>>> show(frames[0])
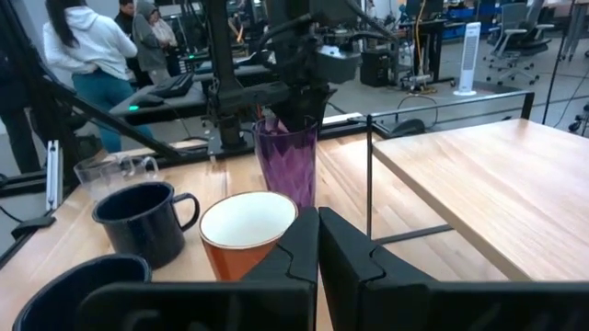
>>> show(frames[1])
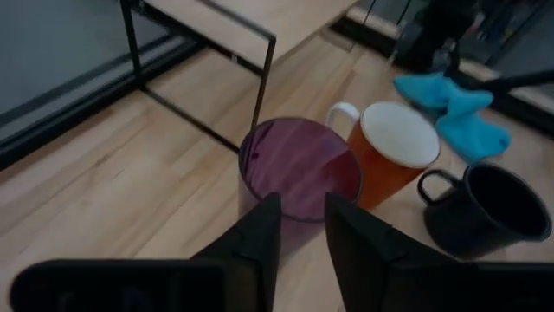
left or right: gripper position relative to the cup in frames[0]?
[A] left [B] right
[B]
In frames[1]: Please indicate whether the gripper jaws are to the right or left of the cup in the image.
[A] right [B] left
[B]
